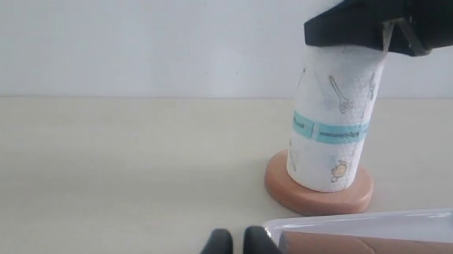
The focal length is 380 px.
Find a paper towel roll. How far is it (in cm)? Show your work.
Location: (336, 97)
Edge pixels: (295, 109), (368, 125)
Size in the image = √((368 − 295)² + (125 − 109)²) = 75 px
True size ≈ 7.5 cm
Depth = focal length × true size / size in the image = 380 × 7.5 / 75 = 38.0 cm
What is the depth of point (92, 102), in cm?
64.6
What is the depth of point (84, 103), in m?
0.641
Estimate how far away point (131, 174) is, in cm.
47.8
